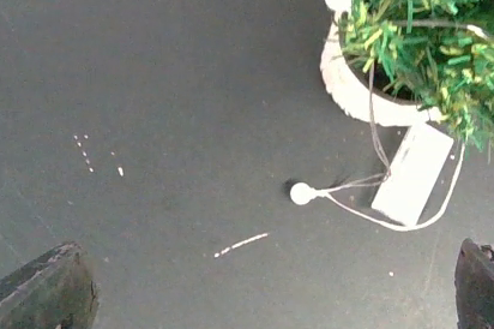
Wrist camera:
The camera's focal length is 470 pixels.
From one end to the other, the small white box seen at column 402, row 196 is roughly 77mm.
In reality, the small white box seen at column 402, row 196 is 35mm wide.
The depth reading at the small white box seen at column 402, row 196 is 362mm.
